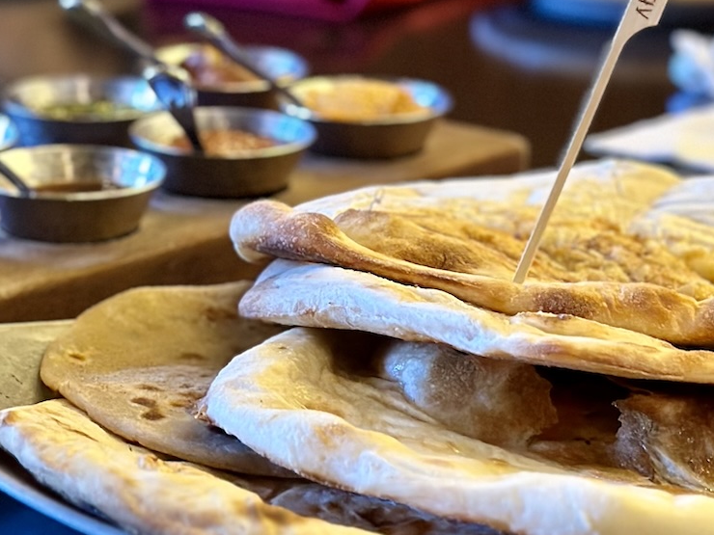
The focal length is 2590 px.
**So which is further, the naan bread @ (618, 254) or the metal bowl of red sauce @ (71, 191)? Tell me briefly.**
The metal bowl of red sauce is the farther one.

